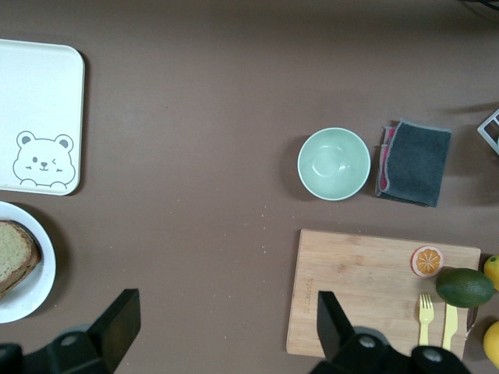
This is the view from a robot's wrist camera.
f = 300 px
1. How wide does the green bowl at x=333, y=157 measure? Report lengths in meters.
0.117 meters.
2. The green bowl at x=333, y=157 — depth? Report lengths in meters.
0.532 meters.
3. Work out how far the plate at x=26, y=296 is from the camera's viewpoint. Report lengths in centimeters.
55.4 centimeters.
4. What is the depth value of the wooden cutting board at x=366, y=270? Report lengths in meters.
0.548 meters.
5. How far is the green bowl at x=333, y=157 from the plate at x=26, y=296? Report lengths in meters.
0.616 meters.
